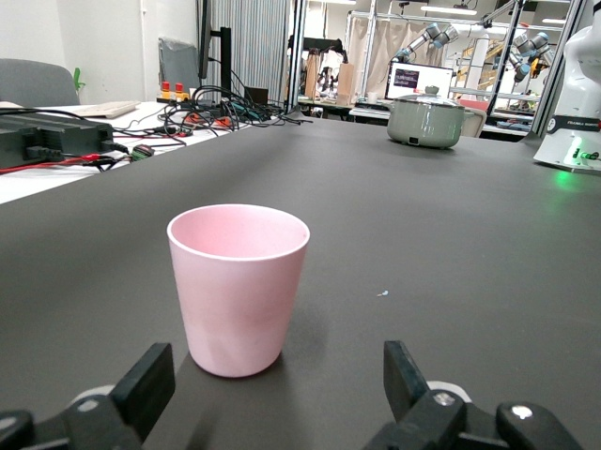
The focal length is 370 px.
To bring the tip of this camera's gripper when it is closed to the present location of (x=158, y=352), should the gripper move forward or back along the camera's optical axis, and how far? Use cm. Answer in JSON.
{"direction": "back", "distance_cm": 2.3}

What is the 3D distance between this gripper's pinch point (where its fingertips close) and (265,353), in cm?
3.9

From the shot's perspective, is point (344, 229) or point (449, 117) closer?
point (344, 229)

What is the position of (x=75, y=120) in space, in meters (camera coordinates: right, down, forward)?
(-0.421, -0.201, 0.666)

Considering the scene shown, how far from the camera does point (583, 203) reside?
2.234 ft

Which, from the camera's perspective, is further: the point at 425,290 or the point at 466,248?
the point at 466,248

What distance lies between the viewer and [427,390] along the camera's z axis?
11.4cm

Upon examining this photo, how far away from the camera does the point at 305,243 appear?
185mm

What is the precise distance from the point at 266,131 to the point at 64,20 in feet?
7.538

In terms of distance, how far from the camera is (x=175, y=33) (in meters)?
2.612

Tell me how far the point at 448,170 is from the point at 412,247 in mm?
536

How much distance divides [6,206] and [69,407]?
15.50 inches

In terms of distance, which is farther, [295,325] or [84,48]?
[84,48]

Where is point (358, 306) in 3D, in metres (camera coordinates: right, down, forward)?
(0.043, 0.060, 0.283)

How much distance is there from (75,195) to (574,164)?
1.210 metres

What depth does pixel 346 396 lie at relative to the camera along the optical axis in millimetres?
198

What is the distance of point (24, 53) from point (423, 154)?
258.9 centimetres

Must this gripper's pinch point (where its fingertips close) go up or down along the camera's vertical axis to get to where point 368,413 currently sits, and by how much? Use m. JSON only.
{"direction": "down", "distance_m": 0.034}

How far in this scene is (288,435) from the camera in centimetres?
17.2

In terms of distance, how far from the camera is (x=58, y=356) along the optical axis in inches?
7.98

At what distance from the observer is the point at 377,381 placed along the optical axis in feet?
0.689

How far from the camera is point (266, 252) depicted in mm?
229

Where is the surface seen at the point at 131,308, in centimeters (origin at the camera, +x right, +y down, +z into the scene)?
(-11.9, 5.5, 25.1)

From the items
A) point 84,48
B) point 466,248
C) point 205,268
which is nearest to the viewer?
point 205,268

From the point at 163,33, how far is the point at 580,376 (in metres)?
2.890

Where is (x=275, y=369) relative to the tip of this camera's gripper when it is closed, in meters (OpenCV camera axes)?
(-0.006, 0.020, 0.048)

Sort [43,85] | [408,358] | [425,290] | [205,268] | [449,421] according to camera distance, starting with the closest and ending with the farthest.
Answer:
[449,421]
[408,358]
[205,268]
[425,290]
[43,85]
